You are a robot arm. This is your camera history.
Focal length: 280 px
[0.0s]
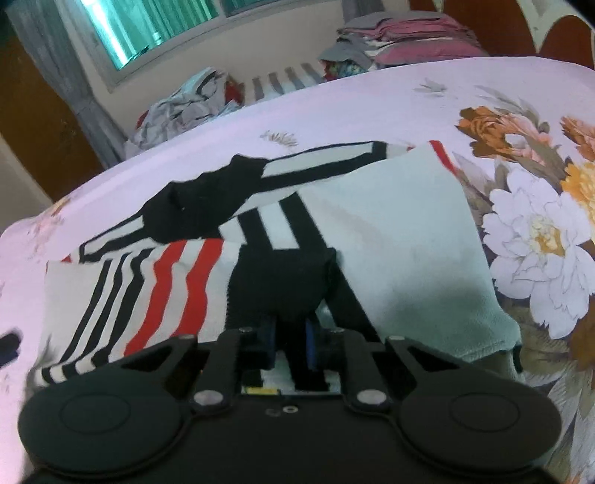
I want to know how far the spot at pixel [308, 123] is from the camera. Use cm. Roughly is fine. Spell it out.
Thirty-two centimetres.
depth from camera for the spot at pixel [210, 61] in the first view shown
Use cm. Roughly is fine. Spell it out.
One hundred thirty-one centimetres.
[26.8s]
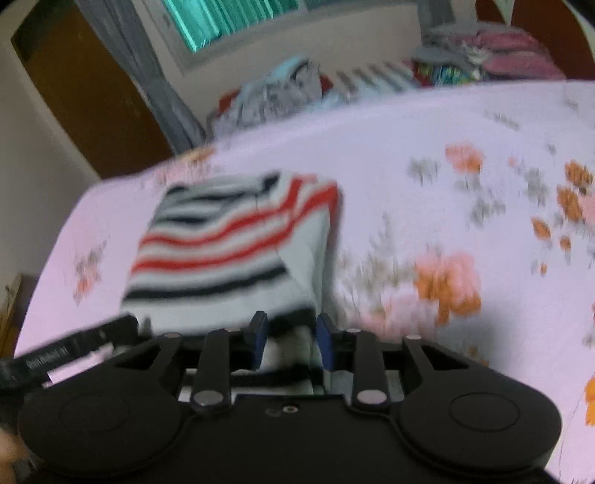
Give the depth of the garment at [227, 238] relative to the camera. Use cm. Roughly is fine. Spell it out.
Twenty-five centimetres.
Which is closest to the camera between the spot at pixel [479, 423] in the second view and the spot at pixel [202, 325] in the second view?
The spot at pixel [479, 423] in the second view.
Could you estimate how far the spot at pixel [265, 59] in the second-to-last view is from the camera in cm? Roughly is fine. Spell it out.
One hundred thirty-five centimetres.
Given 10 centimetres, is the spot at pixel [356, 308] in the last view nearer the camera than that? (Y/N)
N.
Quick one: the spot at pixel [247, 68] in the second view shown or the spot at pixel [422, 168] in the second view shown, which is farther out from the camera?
The spot at pixel [247, 68] in the second view shown.
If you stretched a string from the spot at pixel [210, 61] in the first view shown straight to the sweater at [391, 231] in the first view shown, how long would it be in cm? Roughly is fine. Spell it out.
One hundred seventy-one centimetres.
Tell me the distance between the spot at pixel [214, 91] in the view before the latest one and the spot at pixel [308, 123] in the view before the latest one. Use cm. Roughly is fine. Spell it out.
One hundred ten centimetres.
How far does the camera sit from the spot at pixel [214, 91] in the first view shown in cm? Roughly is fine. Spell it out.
One hundred fourteen centimetres.
